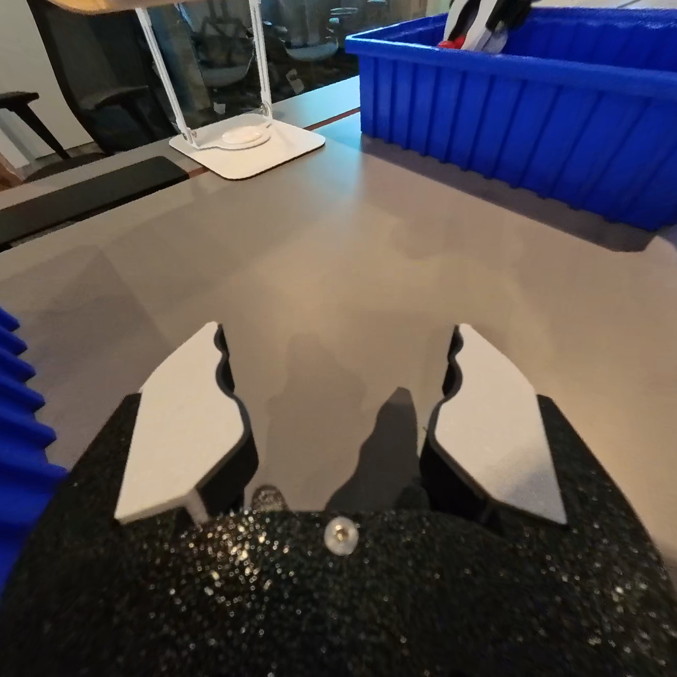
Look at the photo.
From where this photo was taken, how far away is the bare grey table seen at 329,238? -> It's 10.9 inches away.
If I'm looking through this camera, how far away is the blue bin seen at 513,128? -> Somewhere near 11.1 inches.
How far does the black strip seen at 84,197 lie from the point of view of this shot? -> Around 14.3 inches.
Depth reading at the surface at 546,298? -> About 8.5 inches.
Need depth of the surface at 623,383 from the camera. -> The camera is 6.7 inches from the surface at 623,383.
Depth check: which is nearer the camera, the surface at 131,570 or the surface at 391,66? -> The surface at 131,570, it seems.
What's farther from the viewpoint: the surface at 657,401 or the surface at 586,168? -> The surface at 586,168 is more distant.
